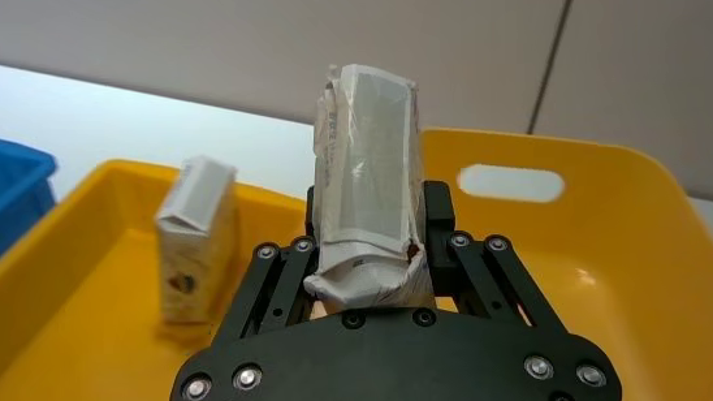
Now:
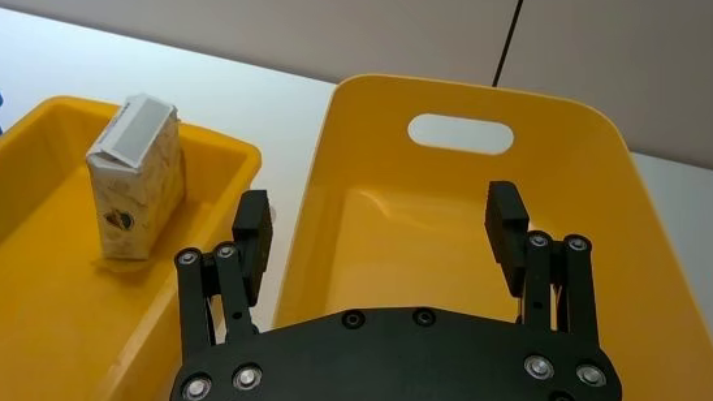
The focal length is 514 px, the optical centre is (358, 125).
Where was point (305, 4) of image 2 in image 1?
[342, 60]
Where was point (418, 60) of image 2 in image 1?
[455, 110]
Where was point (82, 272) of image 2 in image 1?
[141, 339]
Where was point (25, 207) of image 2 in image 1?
[80, 273]
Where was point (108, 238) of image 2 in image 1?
[168, 302]
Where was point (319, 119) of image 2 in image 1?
hidden
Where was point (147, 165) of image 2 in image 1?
[213, 228]
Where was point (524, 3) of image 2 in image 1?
[561, 52]
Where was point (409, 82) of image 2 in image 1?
[460, 134]
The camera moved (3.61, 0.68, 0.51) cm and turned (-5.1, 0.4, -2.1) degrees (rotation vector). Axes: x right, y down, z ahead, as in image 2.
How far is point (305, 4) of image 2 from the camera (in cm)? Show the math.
In image 1: (342, 60)
Lens distortion: small
Without the rotation = (342, 60) rotated by (5.1, -0.4, 2.1) degrees = (341, 12)
Disparity in x = 341 - 305 = 36 px
Pixels from centre = 341 - 358 = -17 px
Depth = (focal length * move right - pixels from centre * move ahead) / disparity = (514 * 3.61 - (-17) * 0.51) / 36 = (1855.54 - (-8.67)) / 36 = 1864.21 / 36 = 51.8 cm
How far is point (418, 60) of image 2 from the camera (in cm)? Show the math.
In image 1: (455, 110)
Lens distortion: small
Without the rotation = (455, 110) rotated by (5.1, -0.4, 2.1) degrees = (453, 68)
Disparity in x = 453 - 418 = 35 px
Pixels from centre = 453 - 358 = 95 px
Depth = (focal length * move right - pixels from centre * move ahead) / disparity = (514 * 3.61 - 95 * 0.51) / 35 = (1855.54 - 48.45) / 35 = 1807.09 / 35 = 51.6 cm
